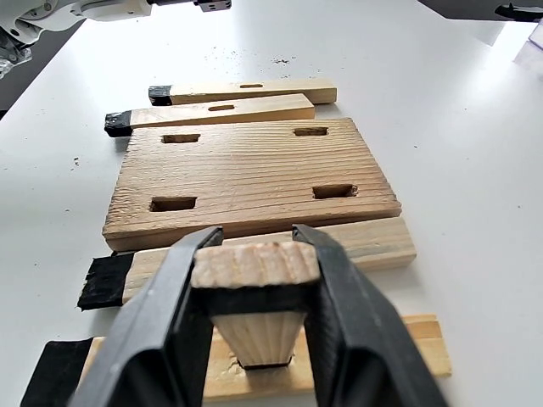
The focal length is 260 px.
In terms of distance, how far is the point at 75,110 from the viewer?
0.321 meters

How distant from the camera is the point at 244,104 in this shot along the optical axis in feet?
0.932

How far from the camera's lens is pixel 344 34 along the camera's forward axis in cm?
45.8

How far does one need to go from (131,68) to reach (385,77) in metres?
0.374

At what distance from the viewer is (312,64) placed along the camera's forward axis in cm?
39.0

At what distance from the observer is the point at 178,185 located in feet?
0.674

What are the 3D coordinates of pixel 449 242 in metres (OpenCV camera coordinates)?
(0.148, 0.019, 0.207)

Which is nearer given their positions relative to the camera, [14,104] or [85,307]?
[85,307]

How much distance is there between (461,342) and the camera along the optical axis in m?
0.164

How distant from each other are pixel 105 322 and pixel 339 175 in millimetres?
201

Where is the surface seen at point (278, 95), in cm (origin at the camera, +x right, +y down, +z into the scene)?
(1.6, -14.8, 31.1)

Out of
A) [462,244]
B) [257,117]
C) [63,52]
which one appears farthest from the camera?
[63,52]

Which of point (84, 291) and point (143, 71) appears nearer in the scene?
point (84, 291)

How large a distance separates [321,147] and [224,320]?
0.203 metres

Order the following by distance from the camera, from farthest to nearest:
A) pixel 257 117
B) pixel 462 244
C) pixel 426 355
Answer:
pixel 257 117 > pixel 462 244 > pixel 426 355

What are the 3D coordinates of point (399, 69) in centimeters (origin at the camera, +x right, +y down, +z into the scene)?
(19.7, -21.8, 37.9)

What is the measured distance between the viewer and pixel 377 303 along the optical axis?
0.191ft

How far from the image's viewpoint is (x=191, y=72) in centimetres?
38.0

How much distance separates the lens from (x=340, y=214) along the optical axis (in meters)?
0.194

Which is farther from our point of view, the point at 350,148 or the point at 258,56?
the point at 258,56

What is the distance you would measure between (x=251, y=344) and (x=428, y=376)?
0.056 metres

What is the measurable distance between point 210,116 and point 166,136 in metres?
0.054

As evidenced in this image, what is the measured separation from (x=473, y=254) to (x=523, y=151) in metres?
0.167
